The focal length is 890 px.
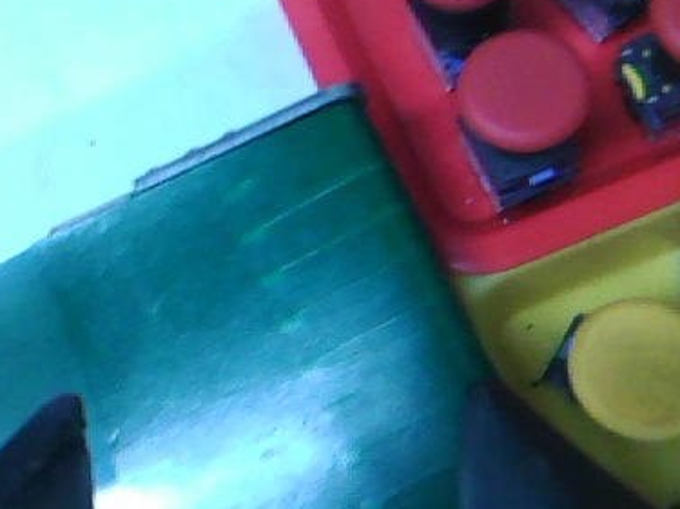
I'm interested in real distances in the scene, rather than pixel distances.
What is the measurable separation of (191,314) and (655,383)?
0.132m

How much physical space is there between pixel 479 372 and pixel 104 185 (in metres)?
0.179

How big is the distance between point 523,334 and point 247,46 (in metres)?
0.158

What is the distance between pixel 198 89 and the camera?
363 mm

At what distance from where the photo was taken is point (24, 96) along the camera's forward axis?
37.3cm

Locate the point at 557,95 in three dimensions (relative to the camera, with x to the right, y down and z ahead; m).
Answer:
(0.062, -0.046, 0.262)

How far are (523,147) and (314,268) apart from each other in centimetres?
7.1

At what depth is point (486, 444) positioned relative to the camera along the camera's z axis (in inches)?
4.07

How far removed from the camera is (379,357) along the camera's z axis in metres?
0.266

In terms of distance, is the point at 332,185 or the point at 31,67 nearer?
the point at 332,185

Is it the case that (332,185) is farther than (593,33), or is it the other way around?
(593,33)

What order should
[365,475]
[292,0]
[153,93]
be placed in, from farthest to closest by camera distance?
[153,93] → [292,0] → [365,475]

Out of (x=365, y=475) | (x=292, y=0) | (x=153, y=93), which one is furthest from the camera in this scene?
(x=153, y=93)

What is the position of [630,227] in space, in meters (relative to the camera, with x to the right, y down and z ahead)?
(0.095, -0.009, 0.304)

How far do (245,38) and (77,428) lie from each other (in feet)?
0.936

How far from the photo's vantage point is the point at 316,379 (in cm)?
26.7

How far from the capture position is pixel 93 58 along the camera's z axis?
37.2 cm

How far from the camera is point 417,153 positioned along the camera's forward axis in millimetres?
343

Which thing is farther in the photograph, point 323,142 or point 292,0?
point 292,0

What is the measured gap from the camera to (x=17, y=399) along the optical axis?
0.276 meters

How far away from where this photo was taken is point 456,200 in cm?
33.7

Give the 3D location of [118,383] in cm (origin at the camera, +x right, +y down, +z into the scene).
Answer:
(-6.8, 4.0, 27.3)

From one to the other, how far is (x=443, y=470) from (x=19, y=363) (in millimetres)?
134
